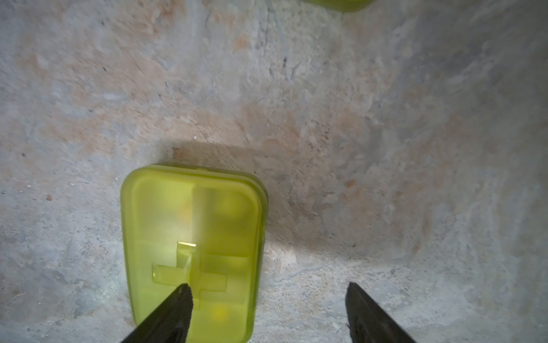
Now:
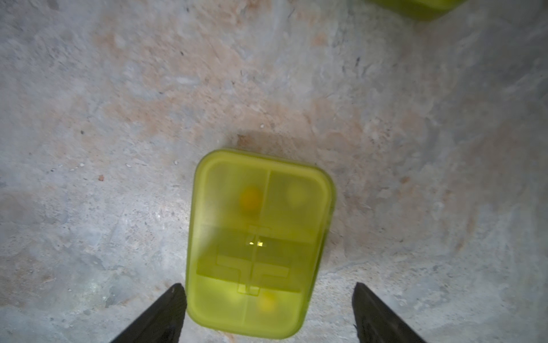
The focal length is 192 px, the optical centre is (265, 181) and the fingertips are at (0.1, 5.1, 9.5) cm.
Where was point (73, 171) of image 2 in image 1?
[22, 192]
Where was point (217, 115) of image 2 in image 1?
[149, 129]
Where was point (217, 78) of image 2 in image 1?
[143, 92]
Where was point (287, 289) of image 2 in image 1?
[232, 300]
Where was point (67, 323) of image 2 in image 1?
[43, 333]
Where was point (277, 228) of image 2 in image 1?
[213, 241]
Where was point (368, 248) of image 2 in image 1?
[320, 254]
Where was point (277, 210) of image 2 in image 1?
[210, 223]
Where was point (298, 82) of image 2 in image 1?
[226, 89]
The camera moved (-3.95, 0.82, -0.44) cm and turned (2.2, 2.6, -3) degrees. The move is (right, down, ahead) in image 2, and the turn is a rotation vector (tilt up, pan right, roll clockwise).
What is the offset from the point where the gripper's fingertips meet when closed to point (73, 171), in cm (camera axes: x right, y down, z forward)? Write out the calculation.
Match in image 1: (22, 192)
Lens distortion: small
With the camera's turn undone = (22, 192) rotated by (-2.2, -2.6, 3) degrees = (-3, 187)
Disparity in x = -3 − 73 = -76 px
Pixels from centre = -3 − 265 = -268 px
Depth = (focal length × move right − pixels from centre × move ahead) / disparity = (192 × (-3.95) − (-268) × (-0.44)) / (-76) = (-758.4 − 117.92) / (-76) = -876.32 / (-76) = 11.5 cm
Right of the camera = (x − centre x) × depth / focal length = (73 − 265) × 11.5 / 192 = -11.5 cm
Down from the camera = (y − centre y) × depth / focal length = (171 − 181) × 11.5 / 192 = -0.6 cm
From the fingertips = (right, down, depth) − fingertips = (-11.5, -0.6, 11.5) − (0.1, 5.1, 9.5) = (-11.6, -5.7, 2.0) cm
Is that point where the fingertips would close? no
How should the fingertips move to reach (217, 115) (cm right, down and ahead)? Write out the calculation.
Match in image 1: (149, 129)
Lens distortion: small
With the camera's turn undone = (149, 129) rotated by (-2.2, -2.6, 3) degrees = (141, 129)
Disparity in x = 141 − 217 = -76 px
Pixels from centre = 141 − 265 = -124 px
Depth = (focal length × move right − pixels from centre × move ahead) / disparity = (192 × (-3.95) − (-124) × (-0.44)) / (-76) = (-758.4 − 54.56) / (-76) = -812.96 / (-76) = 10.7 cm
Right of the camera ≈ -2.7 cm
Down from the camera ≈ -3.5 cm
From the fingertips = (right, down, depth) − fingertips = (-2.7, -3.5, 10.7) − (0.1, 5.1, 9.5) = (-2.8, -8.6, 1.2) cm
Is that point where the fingertips would close? no
